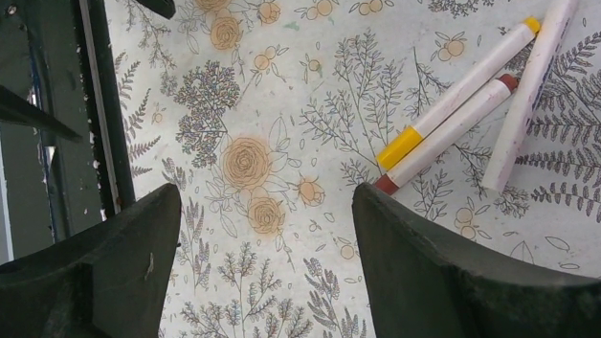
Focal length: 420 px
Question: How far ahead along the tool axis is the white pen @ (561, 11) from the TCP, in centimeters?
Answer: 12.5

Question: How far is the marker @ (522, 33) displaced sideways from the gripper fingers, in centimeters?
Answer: 14.8 to the right

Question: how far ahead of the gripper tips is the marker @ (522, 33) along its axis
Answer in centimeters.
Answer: 12.0

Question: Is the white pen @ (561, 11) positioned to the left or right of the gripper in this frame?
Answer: right

